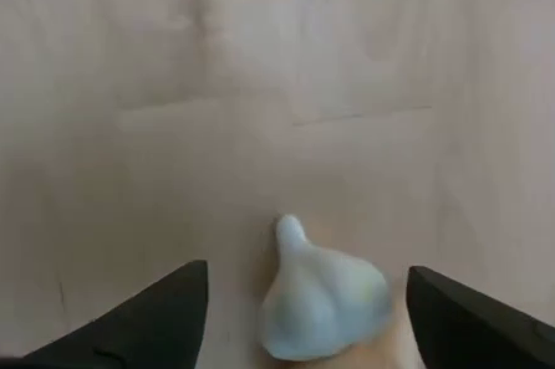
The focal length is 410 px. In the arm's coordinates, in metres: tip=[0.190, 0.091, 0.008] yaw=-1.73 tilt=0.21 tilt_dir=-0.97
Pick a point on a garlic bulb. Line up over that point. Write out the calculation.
Garlic bulb: pixel (319, 303)
Where the gripper would land: (312, 278)
Gap right in the image ≈ -0.001 m
Gap up in the image ≈ -0.002 m
Image right, in the arm's axes = (cos(yaw), sin(yaw)) = (cos(-1.73), sin(-1.73)) = (-0.159, -0.987)
Image up, in the arm's axes = (-sin(yaw), cos(yaw)) = (0.987, -0.159)
Move = gap right * image right + gap up * image up = -0.001 * (-0.159, -0.987) + (-0.002) * (0.987, -0.159) = (-0.002, 0.001) m
Goal = tip + move = (0.190, 0.091) + (-0.002, 0.001) = (0.188, 0.092) m
Length of the move = sqrt((-0.002)^2 + 0.001^2) = 0.002 m
Lined up before moving (within 0.02 m)? 0.002 < 0.02, so yes
